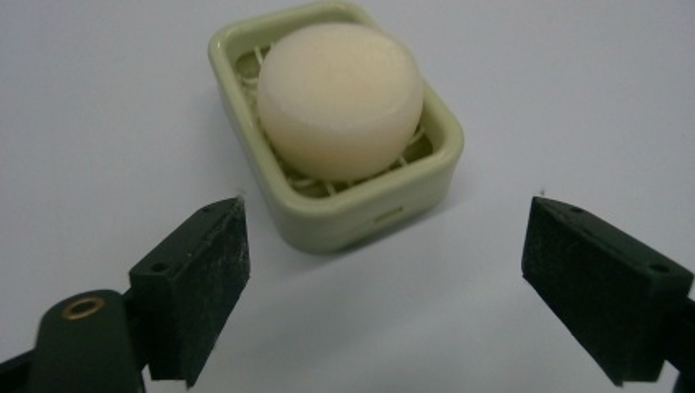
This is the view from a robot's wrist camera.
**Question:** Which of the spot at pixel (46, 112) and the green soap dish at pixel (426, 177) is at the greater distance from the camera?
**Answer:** The spot at pixel (46, 112).

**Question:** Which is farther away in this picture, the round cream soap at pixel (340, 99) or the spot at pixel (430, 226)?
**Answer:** The spot at pixel (430, 226).

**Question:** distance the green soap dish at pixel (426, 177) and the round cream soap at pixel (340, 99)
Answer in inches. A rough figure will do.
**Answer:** Approx. 2in.

